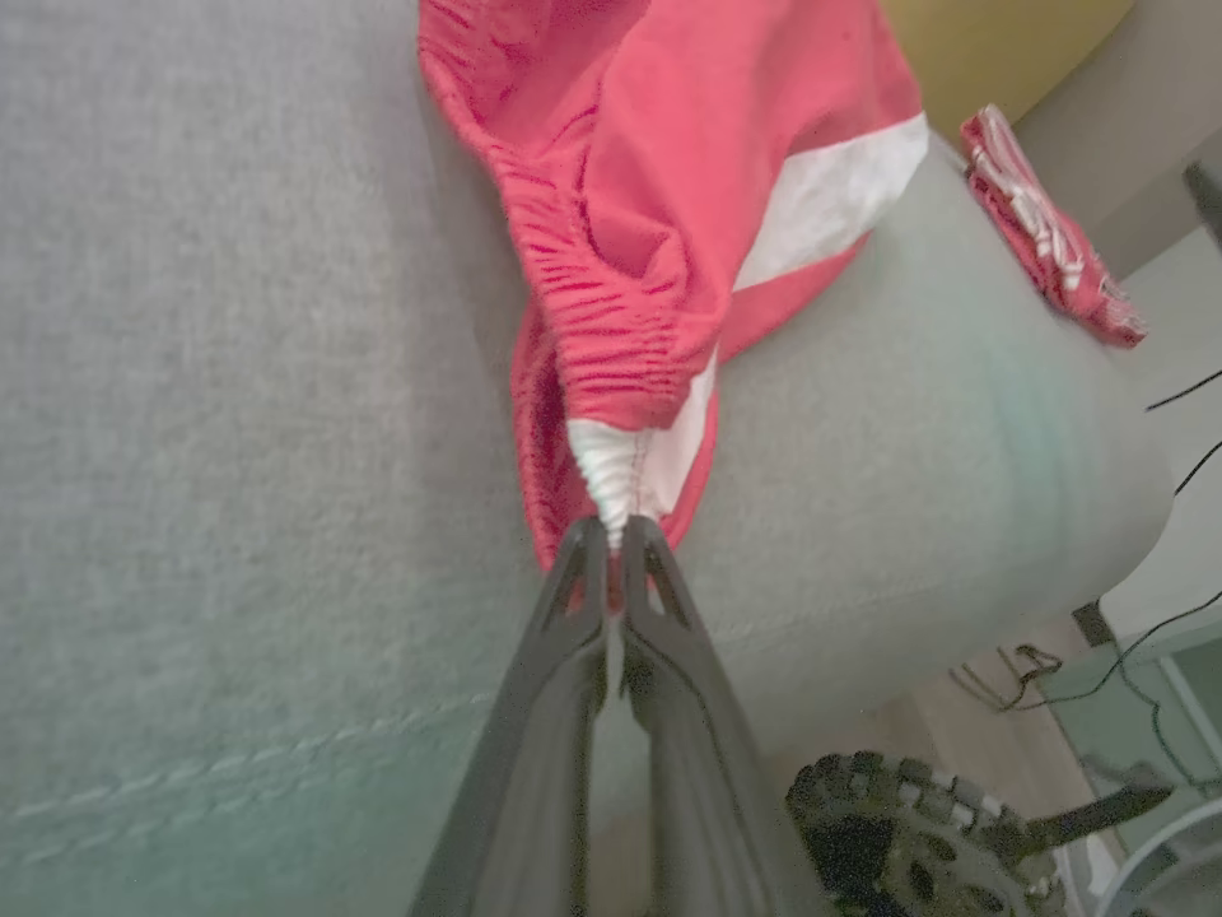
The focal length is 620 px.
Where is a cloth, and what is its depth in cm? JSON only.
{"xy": [1049, 243], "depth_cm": 44.0}
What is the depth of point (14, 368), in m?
0.092
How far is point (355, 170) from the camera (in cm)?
14.3
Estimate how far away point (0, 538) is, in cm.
8.5
